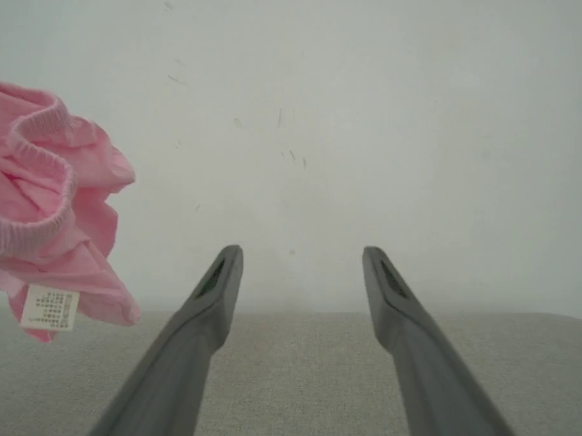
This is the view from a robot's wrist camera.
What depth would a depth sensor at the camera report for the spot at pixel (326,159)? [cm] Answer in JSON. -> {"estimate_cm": 47.1}
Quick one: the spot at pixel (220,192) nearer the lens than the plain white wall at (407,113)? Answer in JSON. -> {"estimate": false}
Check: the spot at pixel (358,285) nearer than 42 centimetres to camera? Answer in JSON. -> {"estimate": false}
